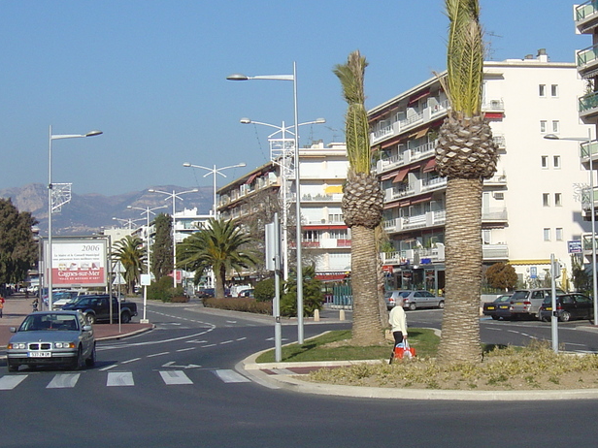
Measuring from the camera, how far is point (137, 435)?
13.5 metres

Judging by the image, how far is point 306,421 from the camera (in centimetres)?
1431

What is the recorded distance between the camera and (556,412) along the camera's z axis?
1446 cm

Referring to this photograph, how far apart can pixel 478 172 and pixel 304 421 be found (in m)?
7.98

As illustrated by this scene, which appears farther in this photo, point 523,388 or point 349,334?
point 349,334

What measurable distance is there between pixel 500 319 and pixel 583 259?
11540 mm

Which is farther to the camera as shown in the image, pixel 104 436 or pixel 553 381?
pixel 553 381

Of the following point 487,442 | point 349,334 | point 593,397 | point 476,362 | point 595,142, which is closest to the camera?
point 487,442

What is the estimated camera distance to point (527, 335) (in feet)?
138

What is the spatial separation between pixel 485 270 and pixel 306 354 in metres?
53.8

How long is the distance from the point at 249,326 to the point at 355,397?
3640 centimetres

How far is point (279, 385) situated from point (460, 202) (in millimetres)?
4962

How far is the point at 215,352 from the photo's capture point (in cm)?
3333

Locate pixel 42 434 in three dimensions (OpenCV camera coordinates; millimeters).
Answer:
(-3241, 2678, 14001)

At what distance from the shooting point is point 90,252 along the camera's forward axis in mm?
61703

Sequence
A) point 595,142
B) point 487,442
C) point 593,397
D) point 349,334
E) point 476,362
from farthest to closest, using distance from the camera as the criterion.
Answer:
point 595,142 → point 349,334 → point 476,362 → point 593,397 → point 487,442

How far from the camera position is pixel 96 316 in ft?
199

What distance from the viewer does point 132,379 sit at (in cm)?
2319

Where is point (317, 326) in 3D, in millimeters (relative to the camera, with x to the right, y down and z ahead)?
(891, 4661, 48666)

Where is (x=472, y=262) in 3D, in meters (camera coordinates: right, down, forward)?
(3.33, 0.74, 20.22)

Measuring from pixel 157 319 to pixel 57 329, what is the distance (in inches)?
1650

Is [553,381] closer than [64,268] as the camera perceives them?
Yes

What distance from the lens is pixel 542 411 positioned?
14.7 meters
